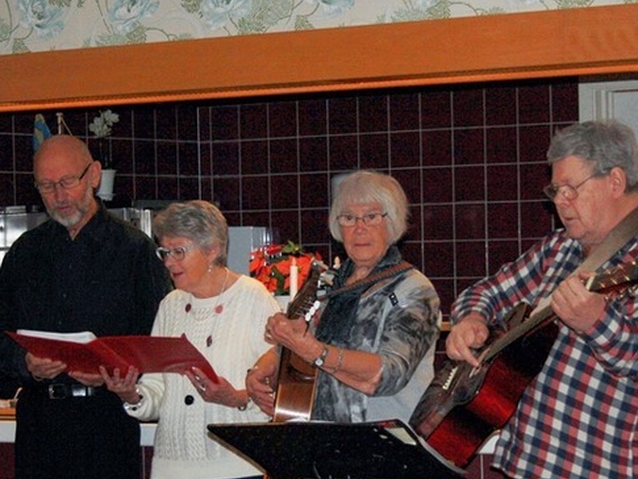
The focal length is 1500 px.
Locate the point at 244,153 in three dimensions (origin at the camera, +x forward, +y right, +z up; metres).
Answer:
(7.76, -0.39, 0.45)

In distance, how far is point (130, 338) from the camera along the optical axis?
3735mm

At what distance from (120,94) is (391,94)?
272cm

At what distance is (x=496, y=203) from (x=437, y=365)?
858 millimetres

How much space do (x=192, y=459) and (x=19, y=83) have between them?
169 cm

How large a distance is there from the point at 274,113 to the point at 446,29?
3416 millimetres

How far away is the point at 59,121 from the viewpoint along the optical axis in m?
6.71

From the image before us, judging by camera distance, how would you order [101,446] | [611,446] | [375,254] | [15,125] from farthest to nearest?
[15,125] → [101,446] → [375,254] → [611,446]

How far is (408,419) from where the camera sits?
3.58m

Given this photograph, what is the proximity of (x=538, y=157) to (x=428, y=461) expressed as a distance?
159 inches

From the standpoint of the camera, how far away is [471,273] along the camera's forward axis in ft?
23.3

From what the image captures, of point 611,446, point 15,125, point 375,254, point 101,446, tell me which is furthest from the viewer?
point 15,125

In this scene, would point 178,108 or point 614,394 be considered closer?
point 614,394

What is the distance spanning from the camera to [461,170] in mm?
7163

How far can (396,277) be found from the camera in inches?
142

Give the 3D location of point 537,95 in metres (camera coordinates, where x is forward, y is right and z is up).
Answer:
(6.96, 1.02, 0.67)

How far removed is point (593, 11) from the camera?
414 centimetres

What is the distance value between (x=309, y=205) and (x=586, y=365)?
4514 mm

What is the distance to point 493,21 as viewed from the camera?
4.26 m

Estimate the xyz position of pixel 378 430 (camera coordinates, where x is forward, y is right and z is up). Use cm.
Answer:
(302, 12, -39)

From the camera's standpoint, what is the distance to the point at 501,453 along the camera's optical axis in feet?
10.8

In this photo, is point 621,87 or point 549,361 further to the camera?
point 621,87
